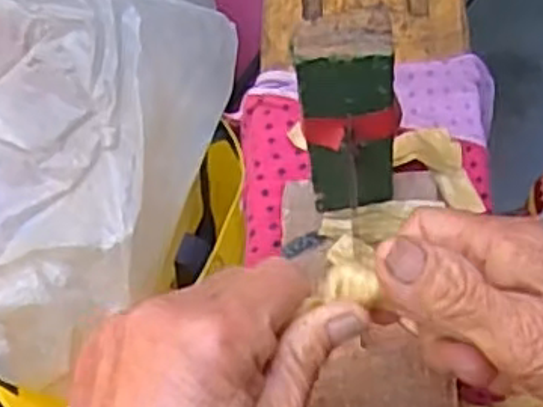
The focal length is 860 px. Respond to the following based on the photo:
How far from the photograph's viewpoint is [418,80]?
473 mm

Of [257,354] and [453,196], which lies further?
[453,196]

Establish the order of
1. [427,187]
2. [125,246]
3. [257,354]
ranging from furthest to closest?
[125,246], [427,187], [257,354]

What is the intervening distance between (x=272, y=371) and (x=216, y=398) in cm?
3.0

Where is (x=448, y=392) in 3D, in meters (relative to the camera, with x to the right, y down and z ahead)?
(0.077, 0.082, 0.371)

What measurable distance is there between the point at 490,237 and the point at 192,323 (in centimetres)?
10.7

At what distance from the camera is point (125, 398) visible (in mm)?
262

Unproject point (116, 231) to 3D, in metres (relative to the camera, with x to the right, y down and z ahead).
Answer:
(-0.102, 0.018, 0.577)

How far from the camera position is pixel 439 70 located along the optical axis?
47.5cm

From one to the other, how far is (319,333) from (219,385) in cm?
4.5

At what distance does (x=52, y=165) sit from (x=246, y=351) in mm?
362

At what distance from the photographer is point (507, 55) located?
0.959 metres

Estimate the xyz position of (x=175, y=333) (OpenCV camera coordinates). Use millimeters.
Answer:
(-29, 39, 261)

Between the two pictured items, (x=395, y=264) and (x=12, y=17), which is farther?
(x=12, y=17)

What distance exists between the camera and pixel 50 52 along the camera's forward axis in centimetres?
58.3

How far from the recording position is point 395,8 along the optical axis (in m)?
0.508

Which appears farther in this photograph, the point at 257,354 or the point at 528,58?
the point at 528,58

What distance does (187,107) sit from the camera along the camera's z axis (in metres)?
0.611

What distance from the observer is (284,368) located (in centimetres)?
28.2

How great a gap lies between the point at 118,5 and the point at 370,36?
0.298 m

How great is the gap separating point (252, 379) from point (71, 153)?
35.9 centimetres

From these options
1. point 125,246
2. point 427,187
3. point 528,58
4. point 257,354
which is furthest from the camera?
point 528,58

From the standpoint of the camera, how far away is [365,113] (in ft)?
1.170
